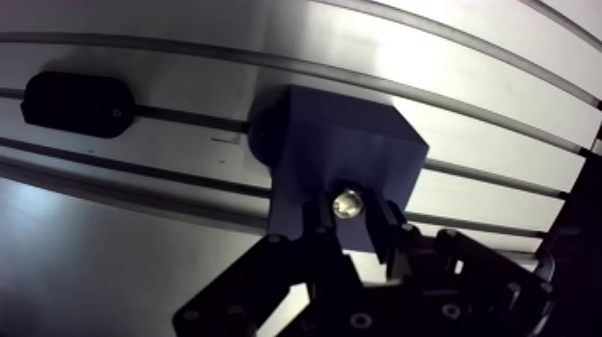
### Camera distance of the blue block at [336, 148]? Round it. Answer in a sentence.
Seen from the camera, the blue block at [336, 148] lies at a depth of 17cm.

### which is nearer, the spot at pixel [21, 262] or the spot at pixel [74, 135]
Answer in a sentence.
Measured from the camera, the closer of the spot at pixel [21, 262] and the spot at pixel [74, 135] is the spot at pixel [74, 135].

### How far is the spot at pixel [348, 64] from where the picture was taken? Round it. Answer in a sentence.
The camera sees the spot at pixel [348, 64] at a depth of 22cm.

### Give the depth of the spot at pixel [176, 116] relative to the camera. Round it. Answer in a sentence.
The camera is separated from the spot at pixel [176, 116] by 24cm.

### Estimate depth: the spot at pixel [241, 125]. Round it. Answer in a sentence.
The camera sees the spot at pixel [241, 125] at a depth of 24cm.

